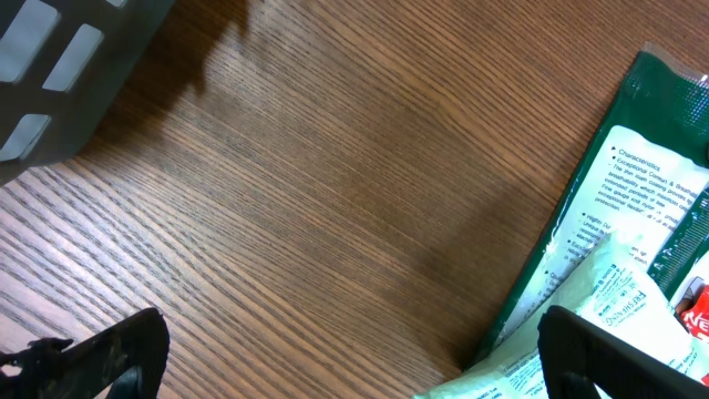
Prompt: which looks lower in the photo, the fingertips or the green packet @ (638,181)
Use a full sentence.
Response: In the photo, the fingertips appear lower than the green packet @ (638,181).

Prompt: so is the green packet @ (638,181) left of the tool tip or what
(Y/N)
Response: N

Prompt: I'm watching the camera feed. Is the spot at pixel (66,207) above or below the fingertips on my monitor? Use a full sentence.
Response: The spot at pixel (66,207) appears above the fingertips in the picture.

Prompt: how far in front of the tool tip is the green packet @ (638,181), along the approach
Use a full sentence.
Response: Ignoring sideways offset, the green packet @ (638,181) is ahead of the fingertips along the gripper's pointing direction by 0.089 m.

